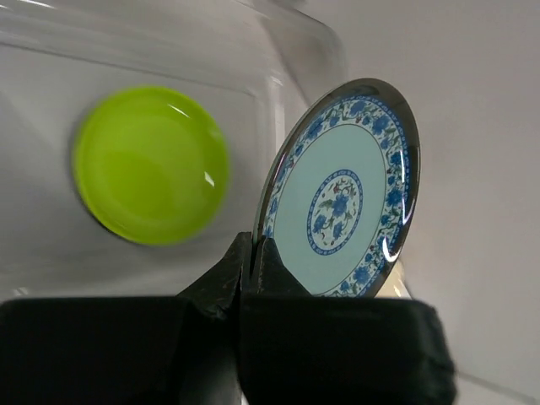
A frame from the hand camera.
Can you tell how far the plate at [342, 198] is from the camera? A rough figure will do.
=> Approx. 20 centimetres
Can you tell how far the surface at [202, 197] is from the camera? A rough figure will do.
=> Approx. 36 centimetres
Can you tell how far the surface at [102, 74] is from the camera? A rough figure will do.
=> Approx. 30 centimetres
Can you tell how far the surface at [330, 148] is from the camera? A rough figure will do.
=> Approx. 18 centimetres
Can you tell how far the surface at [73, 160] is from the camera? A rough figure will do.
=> Approx. 29 centimetres
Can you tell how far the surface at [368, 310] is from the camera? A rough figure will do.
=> Approx. 3 centimetres
